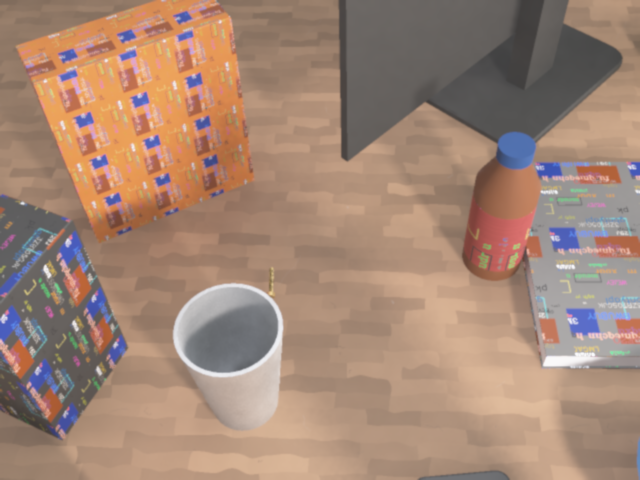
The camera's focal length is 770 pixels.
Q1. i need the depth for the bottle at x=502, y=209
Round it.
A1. 0.64 m.

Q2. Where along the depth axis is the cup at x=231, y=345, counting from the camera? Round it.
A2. 0.63 m.

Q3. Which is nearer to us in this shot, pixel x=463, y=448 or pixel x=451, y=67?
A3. Pixel x=463, y=448.

